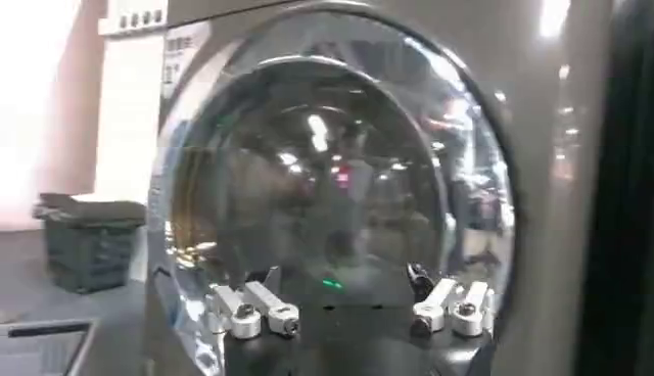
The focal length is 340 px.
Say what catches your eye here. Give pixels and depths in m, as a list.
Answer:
- door [327,174]: 0.488 m

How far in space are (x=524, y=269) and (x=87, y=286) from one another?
6.447 feet

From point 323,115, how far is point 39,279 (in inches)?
83.74

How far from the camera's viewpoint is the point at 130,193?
6.332ft

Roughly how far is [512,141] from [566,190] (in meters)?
0.083

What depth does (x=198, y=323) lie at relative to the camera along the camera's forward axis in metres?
0.535

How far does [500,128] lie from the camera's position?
375 mm

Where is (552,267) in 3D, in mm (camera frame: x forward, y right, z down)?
(383, 253, 83)

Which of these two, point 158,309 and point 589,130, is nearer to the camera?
point 589,130

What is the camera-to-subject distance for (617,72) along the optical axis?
1.197ft

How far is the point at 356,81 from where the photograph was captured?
1.398ft

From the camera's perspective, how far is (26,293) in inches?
63.52

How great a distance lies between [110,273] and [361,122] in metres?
1.821

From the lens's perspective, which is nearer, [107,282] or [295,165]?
[295,165]

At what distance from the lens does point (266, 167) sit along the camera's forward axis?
53.7 centimetres

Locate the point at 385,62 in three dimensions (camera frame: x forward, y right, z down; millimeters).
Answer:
(402, 65, -157)

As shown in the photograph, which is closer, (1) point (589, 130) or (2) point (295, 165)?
(1) point (589, 130)

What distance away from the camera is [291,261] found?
52.2cm
